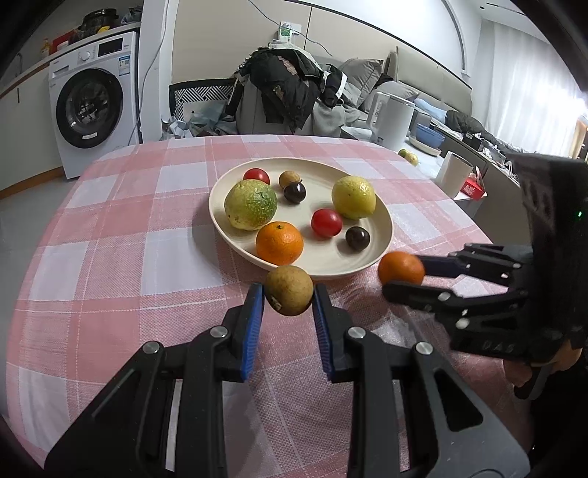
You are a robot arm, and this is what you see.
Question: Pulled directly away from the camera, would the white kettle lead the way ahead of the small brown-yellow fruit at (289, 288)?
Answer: yes

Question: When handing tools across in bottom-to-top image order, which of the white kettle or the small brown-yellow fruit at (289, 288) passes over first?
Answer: the small brown-yellow fruit

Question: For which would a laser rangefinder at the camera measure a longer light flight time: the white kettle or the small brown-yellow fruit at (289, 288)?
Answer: the white kettle

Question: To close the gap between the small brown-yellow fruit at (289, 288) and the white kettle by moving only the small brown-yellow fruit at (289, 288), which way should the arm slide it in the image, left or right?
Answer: right

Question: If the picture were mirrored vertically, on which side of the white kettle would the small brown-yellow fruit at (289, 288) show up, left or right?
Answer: left

